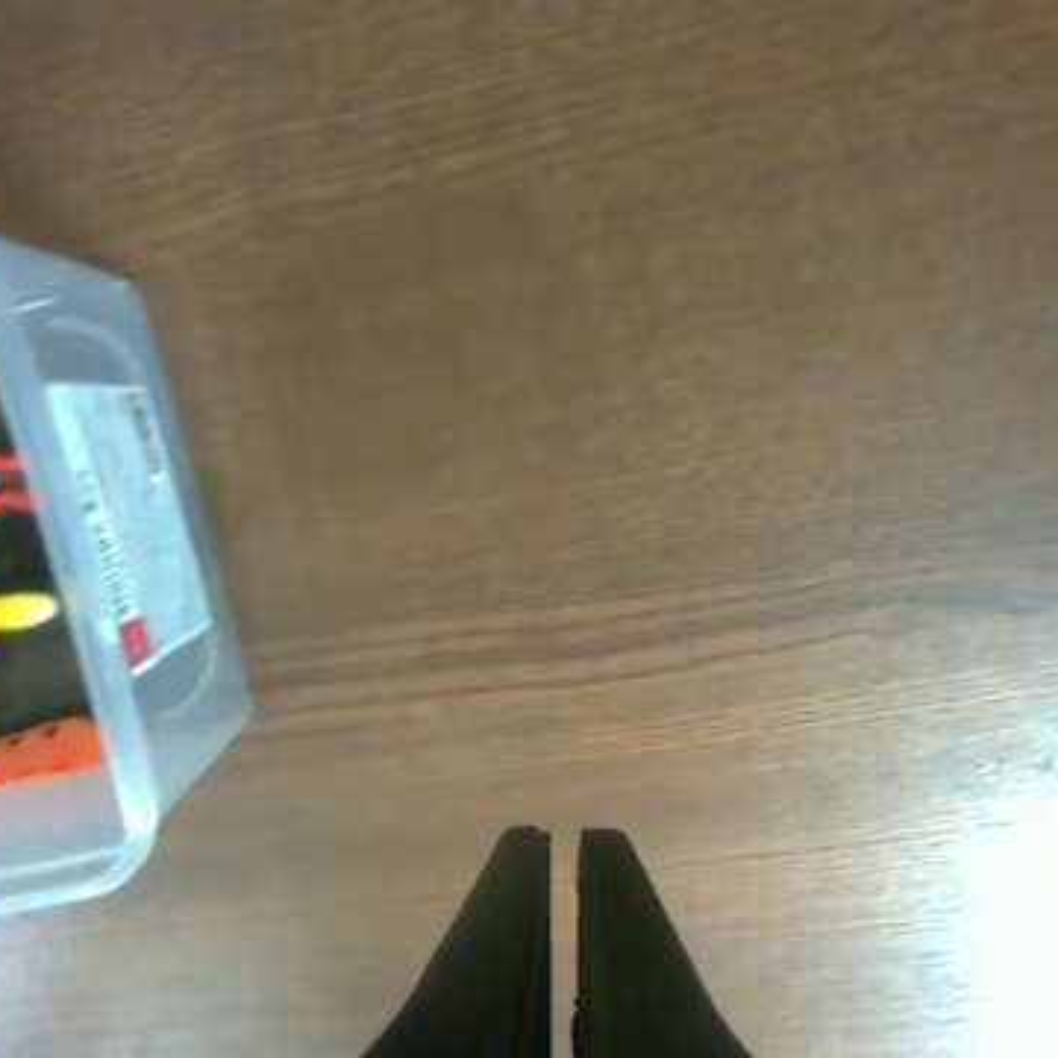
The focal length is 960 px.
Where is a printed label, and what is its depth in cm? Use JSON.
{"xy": [110, 439], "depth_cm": 27.4}
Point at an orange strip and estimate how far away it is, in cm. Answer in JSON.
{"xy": [51, 750], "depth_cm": 33.3}
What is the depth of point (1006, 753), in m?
0.33
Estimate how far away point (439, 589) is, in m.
0.33
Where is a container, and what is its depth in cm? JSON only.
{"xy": [4, 327], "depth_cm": 23.6}
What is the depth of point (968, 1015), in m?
0.34
